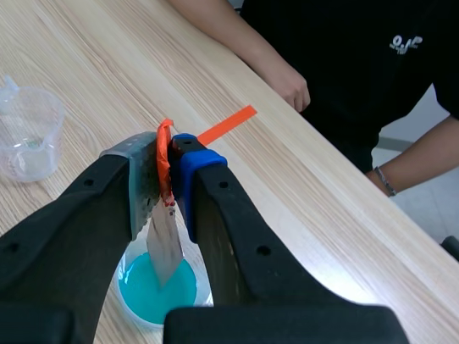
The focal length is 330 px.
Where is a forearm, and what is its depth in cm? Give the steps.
Location: (436, 153)
Endpoints: (417, 141), (441, 173)
Apparent span = √((441 − 417)² + (173 − 141)²) = 40 px
Actual span ≈ 6.8 cm
Depth = focal length × actual span ÷ apparent span = 330 × 6.8 ÷ 40 = 56.1 cm
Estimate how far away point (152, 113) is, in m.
0.51
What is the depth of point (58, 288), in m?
0.07
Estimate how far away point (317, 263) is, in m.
0.44
